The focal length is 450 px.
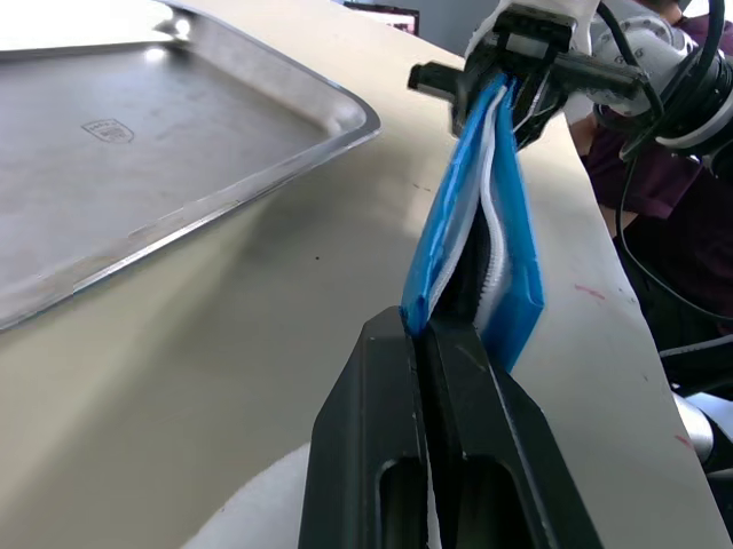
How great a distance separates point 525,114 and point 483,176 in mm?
119

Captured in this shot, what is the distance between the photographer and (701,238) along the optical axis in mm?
880

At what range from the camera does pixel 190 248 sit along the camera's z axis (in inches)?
7.50

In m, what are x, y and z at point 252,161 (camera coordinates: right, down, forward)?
(-0.066, -0.066, 0.261)

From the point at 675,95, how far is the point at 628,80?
101mm

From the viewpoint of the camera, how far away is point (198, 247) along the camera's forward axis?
0.633ft

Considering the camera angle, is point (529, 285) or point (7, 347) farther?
point (7, 347)

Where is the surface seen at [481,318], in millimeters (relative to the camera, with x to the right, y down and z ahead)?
(23, 9, 91)

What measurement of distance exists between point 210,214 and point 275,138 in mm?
133

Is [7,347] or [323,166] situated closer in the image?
[7,347]

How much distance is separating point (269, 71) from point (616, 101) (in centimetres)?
24.1

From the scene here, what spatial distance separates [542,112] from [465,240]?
6.17 inches

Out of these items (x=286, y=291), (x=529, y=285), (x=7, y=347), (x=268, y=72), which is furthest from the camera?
(x=268, y=72)

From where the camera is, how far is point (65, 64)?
0.279m

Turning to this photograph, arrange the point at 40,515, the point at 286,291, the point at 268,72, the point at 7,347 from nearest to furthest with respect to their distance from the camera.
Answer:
1. the point at 40,515
2. the point at 7,347
3. the point at 286,291
4. the point at 268,72

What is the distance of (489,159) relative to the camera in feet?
0.390

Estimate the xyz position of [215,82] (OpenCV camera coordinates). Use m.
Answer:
(-0.110, -0.140, 0.327)

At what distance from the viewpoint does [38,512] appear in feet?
0.360

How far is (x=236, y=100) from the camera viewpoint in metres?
0.317

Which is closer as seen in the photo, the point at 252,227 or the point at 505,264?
the point at 505,264

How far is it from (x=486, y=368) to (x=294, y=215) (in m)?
0.176

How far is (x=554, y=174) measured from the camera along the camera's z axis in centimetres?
41.7

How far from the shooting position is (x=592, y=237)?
0.339 m
